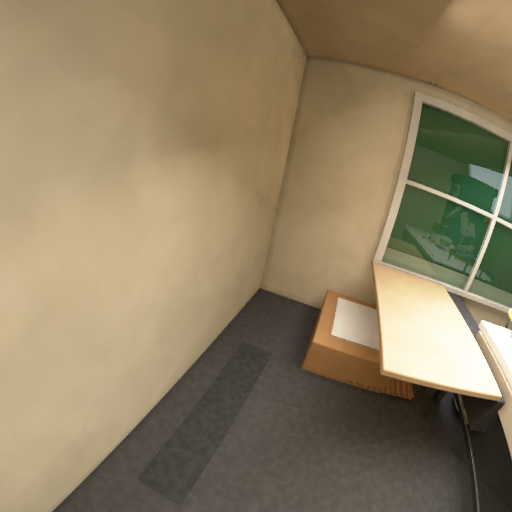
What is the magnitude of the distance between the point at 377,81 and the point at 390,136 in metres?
0.53

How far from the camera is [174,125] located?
31.72 inches

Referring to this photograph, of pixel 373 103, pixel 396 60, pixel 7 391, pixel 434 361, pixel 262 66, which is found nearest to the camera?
pixel 7 391

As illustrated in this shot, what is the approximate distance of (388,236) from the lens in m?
2.03

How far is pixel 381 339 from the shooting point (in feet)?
3.70

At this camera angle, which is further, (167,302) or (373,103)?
(373,103)

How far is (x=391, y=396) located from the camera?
1562 mm

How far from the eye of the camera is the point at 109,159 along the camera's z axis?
0.61m

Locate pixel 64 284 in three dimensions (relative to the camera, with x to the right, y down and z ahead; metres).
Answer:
(-0.543, 0.081, 0.578)

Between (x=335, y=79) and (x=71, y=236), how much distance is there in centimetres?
233.3

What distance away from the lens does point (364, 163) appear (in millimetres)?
2006

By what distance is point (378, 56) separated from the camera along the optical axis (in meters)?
1.42

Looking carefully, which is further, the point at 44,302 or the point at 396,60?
the point at 396,60

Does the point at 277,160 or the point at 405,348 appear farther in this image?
the point at 277,160

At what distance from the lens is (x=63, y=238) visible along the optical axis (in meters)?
0.54

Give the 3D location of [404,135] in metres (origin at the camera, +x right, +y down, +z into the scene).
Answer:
(1.291, -1.048, 1.784)

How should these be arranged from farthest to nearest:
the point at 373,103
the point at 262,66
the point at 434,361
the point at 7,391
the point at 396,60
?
1. the point at 373,103
2. the point at 396,60
3. the point at 262,66
4. the point at 434,361
5. the point at 7,391

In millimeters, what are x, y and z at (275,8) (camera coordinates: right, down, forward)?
(120, -1526, 1040)

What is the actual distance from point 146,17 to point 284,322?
7.628 ft

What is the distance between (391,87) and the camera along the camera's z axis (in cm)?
167.4

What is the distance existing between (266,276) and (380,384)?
5.217 feet

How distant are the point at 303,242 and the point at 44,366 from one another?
2263 millimetres

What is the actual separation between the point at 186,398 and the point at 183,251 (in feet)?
3.05
